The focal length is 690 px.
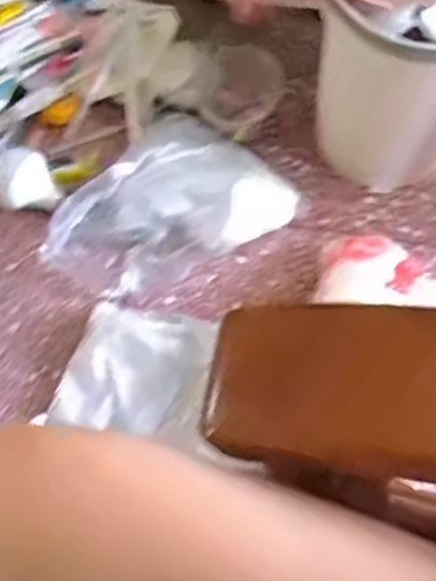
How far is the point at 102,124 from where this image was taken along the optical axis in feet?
3.92

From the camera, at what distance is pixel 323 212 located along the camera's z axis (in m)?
1.09

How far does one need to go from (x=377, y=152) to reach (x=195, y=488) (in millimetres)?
894

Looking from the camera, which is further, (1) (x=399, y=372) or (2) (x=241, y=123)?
(2) (x=241, y=123)

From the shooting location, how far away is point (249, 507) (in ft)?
1.17

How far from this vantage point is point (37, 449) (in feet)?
1.12

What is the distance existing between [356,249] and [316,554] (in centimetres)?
65.6

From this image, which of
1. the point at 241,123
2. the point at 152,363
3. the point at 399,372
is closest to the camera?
the point at 399,372

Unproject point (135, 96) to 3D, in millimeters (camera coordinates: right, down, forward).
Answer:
(-136, -315, 1137)

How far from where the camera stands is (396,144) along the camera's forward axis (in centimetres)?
113.6

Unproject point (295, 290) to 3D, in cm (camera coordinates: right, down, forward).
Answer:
(11.0, 0.1, 101.2)

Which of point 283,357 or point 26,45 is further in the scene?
point 26,45

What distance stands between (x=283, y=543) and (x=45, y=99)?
39.17 inches

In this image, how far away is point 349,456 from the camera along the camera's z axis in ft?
1.17

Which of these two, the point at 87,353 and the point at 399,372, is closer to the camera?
the point at 399,372

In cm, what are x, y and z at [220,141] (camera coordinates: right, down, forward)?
(0.3, -23.0, 109.2)

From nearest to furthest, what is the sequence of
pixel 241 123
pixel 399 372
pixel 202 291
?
pixel 399 372
pixel 202 291
pixel 241 123

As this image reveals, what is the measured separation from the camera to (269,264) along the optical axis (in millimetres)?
1036

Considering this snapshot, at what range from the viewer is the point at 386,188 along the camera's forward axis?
3.812 ft

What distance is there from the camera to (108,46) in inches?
47.53

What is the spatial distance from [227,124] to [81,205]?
26.9 cm

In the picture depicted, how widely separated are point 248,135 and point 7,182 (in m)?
0.39

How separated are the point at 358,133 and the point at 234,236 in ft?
0.97
